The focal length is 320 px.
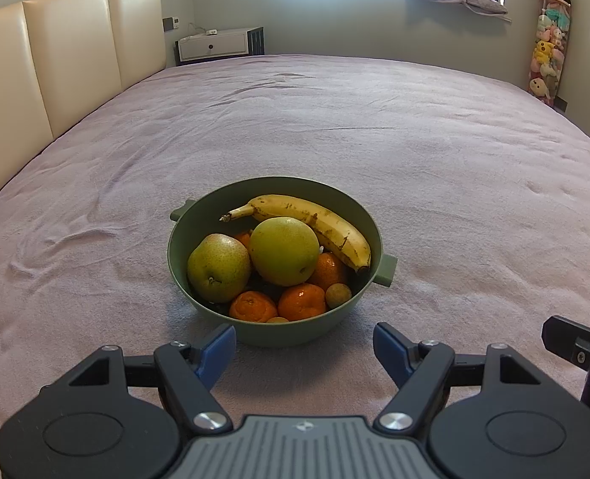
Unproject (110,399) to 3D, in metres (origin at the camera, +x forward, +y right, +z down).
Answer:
(0.060, -0.045, 0.038)

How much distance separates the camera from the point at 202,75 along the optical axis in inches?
45.80

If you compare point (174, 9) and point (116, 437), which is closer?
point (116, 437)

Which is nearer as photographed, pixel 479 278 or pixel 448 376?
pixel 448 376

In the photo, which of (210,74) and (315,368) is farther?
(210,74)

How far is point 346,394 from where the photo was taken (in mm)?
246

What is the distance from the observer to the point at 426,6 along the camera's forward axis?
1.608m

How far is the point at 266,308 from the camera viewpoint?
28.3 centimetres

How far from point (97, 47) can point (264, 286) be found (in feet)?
4.045

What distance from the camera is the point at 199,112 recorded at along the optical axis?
31.09 inches

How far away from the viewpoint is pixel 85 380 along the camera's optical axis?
7.1 cm

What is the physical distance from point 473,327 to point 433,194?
24.3cm

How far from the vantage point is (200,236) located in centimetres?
32.6

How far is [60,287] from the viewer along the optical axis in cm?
33.8

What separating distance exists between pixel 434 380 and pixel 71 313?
0.393 meters

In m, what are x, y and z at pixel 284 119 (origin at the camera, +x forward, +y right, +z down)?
(0.705, -0.025, -0.282)

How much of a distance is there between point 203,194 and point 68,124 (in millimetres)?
830

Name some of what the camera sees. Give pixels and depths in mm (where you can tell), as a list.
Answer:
- green bowl (200, 229): 327 mm
- banana (315, 225)
- cream padded headboard (69, 47): 738 mm
- pink bedspread (430, 161): 539 mm
- small brown round fruit (338, 296)
- white nightstand (213, 46): 1625 mm
